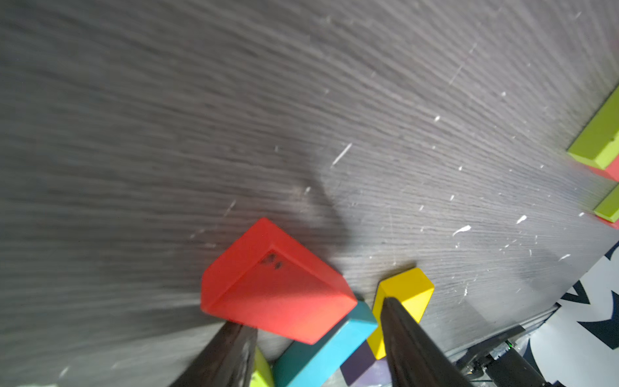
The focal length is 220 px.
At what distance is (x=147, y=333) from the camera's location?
8.4 cm

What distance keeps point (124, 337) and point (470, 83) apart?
15.2cm

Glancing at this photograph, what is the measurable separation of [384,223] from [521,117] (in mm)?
81

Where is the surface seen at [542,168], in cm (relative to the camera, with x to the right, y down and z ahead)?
(14.9, -1.5, 13.6)

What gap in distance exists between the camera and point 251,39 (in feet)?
0.166

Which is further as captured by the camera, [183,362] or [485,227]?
[485,227]

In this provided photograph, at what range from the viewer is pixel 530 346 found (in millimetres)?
555

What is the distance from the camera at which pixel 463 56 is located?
73 mm

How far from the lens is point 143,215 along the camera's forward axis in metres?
0.062

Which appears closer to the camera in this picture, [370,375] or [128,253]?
[128,253]

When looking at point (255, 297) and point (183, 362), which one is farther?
point (183, 362)

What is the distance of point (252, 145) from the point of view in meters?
0.063

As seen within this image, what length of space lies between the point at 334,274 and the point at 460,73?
88 millimetres

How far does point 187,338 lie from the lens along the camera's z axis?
0.093 metres

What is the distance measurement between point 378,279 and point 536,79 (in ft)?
0.378

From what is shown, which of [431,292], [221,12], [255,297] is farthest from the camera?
[431,292]

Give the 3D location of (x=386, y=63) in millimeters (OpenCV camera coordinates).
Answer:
(23, -37, 65)

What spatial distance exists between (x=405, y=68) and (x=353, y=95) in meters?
0.019

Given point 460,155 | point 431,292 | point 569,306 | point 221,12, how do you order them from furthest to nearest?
point 569,306 > point 431,292 > point 460,155 > point 221,12

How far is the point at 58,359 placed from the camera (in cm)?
7.5

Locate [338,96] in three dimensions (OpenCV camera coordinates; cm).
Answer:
(0.9, -2.7, 6.5)

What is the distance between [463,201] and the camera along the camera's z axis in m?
0.120

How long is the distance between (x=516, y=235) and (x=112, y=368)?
10.36 inches
